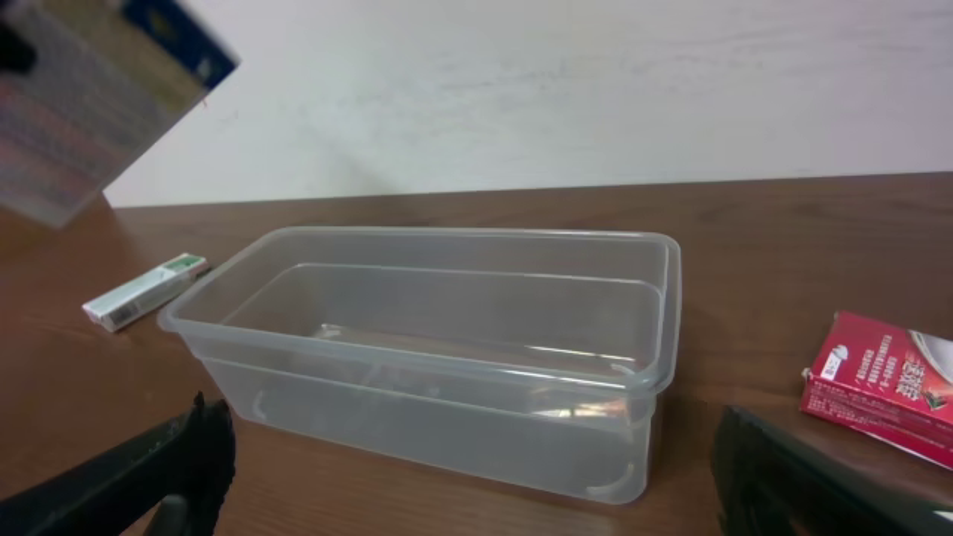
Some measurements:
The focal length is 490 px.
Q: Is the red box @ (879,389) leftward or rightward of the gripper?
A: The answer is right.
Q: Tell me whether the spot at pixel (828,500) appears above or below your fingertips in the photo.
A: In the photo, the spot at pixel (828,500) is below the fingertips.
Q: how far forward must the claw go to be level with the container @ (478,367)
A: 0.108 m forward.
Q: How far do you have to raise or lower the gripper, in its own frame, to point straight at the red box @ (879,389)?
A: You'd move 0.089 m down.
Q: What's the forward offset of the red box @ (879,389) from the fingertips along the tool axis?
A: Something like 0.127 m.
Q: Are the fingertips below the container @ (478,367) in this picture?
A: Yes.
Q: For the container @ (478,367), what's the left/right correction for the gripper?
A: About 0.002 m right, I think.
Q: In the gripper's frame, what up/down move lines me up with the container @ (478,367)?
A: Move the gripper 0.061 m down.
